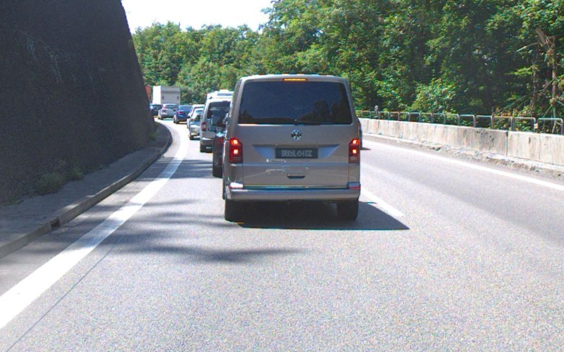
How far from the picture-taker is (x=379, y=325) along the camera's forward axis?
6648 mm

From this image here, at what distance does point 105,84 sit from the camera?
86.2 feet

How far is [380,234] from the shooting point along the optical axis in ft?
37.6

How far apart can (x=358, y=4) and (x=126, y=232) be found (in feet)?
185

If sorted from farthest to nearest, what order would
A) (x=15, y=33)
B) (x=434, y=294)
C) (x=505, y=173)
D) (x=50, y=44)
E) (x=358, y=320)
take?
1. (x=505, y=173)
2. (x=50, y=44)
3. (x=15, y=33)
4. (x=434, y=294)
5. (x=358, y=320)

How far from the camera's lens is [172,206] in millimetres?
14518

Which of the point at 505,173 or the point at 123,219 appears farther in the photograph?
the point at 505,173

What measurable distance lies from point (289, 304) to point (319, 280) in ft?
3.34

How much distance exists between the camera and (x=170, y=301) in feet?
24.1

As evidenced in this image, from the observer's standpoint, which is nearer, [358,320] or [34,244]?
[358,320]

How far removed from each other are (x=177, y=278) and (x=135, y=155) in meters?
18.6

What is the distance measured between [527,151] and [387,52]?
37.3 meters

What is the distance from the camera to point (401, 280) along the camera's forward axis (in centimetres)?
831

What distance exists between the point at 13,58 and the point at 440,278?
31.7 feet

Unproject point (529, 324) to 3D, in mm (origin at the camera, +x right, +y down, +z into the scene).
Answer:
(1769, 1013, 6742)

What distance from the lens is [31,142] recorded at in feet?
50.2

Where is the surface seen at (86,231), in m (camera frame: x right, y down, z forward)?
(-2.38, 0.64, 11.40)

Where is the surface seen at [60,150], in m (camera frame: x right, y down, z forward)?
(-4.14, -0.45, 17.43)

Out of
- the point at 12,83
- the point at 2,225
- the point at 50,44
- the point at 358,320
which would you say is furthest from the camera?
the point at 50,44

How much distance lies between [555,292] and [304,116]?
4.83 meters

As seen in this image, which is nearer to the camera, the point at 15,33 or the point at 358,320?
the point at 358,320

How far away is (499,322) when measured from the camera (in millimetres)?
6854

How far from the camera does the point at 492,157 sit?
1035 inches
